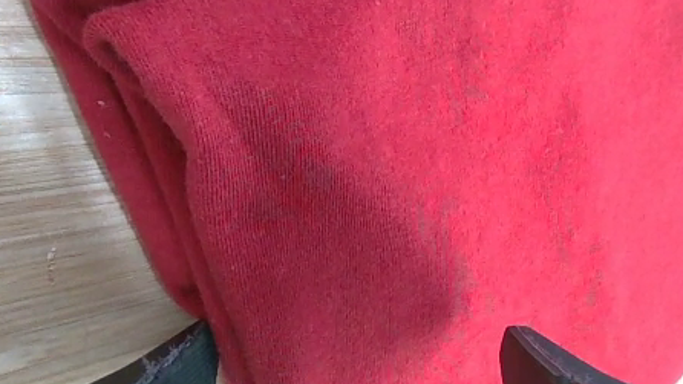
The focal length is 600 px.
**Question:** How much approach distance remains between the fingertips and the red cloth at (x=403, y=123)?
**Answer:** About 28 mm, forward only.

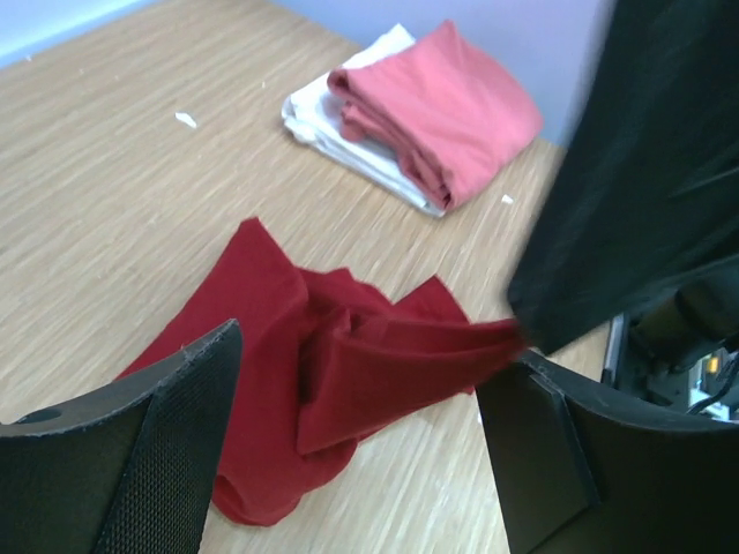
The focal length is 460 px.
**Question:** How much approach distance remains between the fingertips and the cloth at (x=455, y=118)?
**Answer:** About 394 mm, forward only.

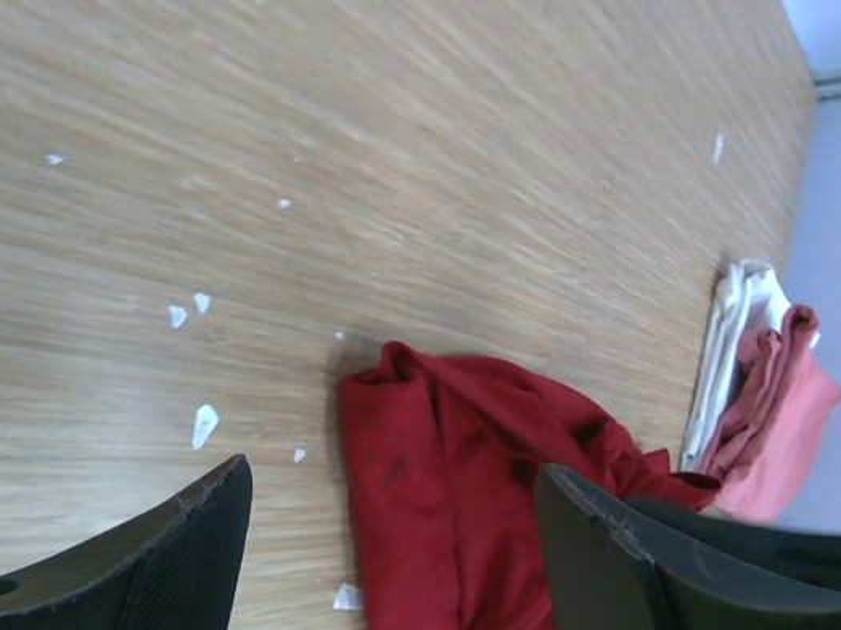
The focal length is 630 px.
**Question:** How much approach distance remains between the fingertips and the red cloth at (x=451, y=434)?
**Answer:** About 89 mm, forward only.

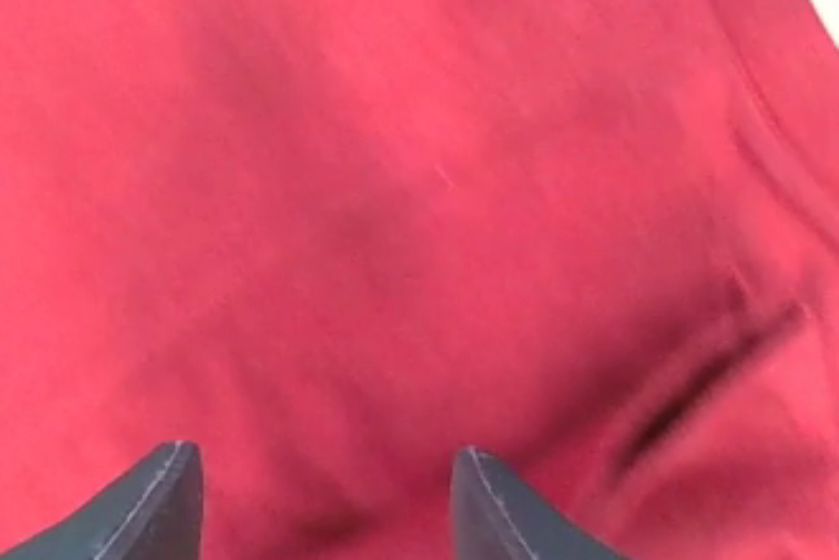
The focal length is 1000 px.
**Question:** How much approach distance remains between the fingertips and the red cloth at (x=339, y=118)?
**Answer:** About 78 mm, forward only.

